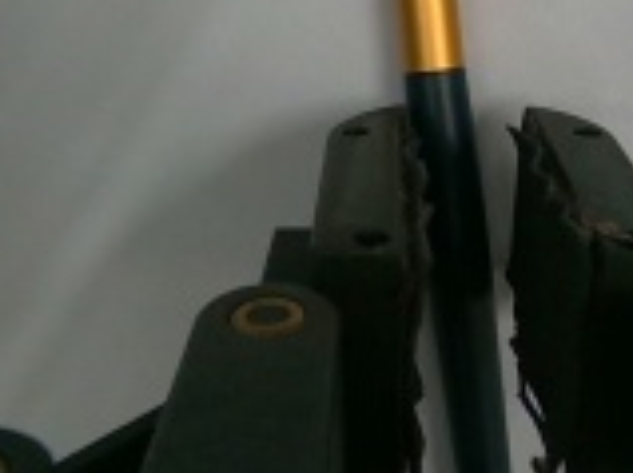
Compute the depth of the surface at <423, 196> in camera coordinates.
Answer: About 0.092 meters.
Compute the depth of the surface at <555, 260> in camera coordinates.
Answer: About 0.079 meters.
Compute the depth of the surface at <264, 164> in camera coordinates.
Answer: About 0.110 meters.
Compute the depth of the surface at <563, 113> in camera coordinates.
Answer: About 0.104 meters.
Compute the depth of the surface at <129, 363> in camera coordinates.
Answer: About 0.118 meters.
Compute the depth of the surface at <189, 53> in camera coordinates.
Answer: About 0.108 meters.
